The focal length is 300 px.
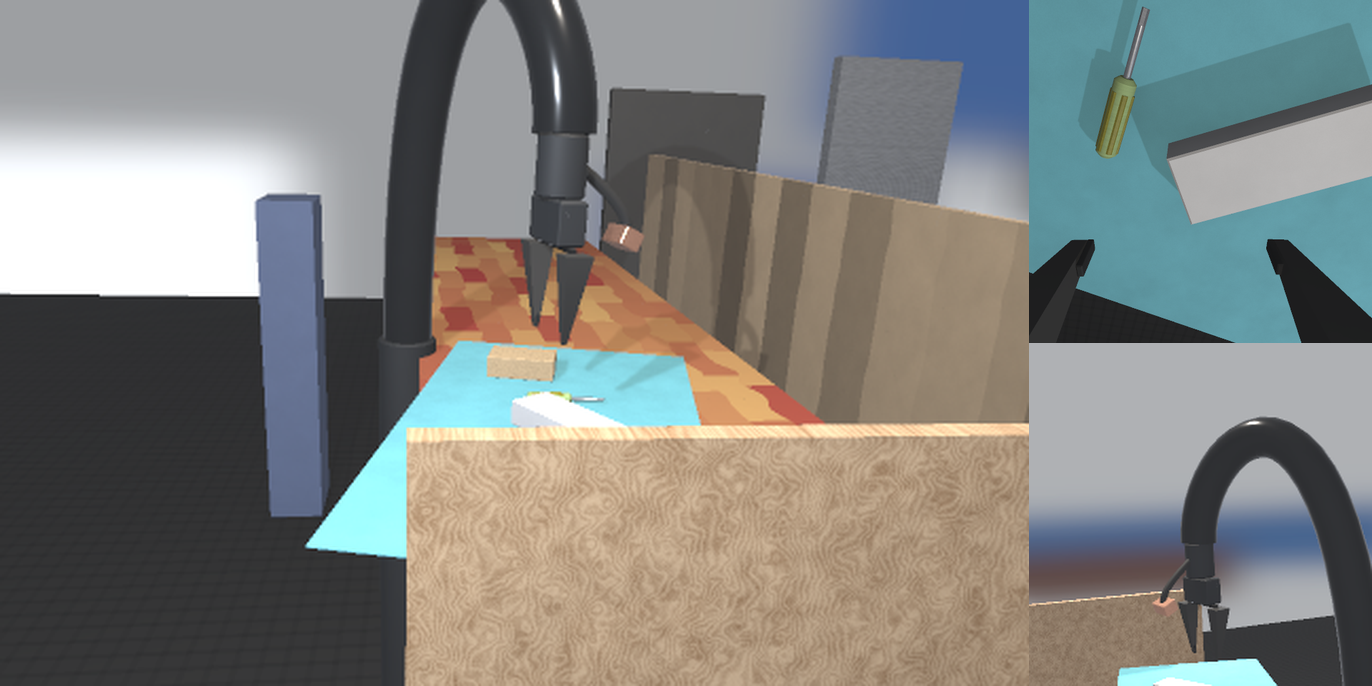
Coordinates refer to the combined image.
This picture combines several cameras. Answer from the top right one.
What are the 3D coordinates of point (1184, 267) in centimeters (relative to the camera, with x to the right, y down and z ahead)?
(-1.5, 9.0, 27.9)

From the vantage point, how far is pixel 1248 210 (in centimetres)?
25.5

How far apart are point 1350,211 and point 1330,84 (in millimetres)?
116

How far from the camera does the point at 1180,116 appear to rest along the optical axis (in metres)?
0.216

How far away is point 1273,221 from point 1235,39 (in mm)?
151

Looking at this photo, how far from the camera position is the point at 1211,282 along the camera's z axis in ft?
0.949

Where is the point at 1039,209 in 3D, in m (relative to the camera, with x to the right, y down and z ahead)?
(-0.131, 0.031, 0.244)

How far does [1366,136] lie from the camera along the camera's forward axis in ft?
0.640

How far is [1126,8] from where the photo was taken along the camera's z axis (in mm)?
184

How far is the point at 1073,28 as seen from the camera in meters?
0.188

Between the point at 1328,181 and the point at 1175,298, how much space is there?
0.187 m

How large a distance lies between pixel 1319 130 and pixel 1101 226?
0.188m

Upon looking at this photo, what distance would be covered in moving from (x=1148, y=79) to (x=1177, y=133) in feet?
0.140

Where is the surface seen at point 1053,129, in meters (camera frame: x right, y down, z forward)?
(-0.106, -0.030, 0.216)

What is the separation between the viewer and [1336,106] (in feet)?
0.636

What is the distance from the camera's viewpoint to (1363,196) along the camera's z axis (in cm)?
25.4

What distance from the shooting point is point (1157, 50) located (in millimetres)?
196
